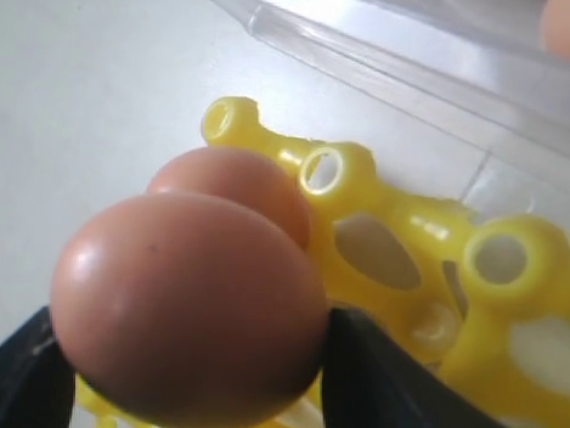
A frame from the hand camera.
Question: Camera-to-brown egg near (x=190, y=315) range (mm)?
Answer: ~86 mm

Question: For alignment with the brown egg near (x=190, y=315), how should the TCP move across and up or down in its own frame (mm)?
Answer: left by 2 mm and up by 25 mm

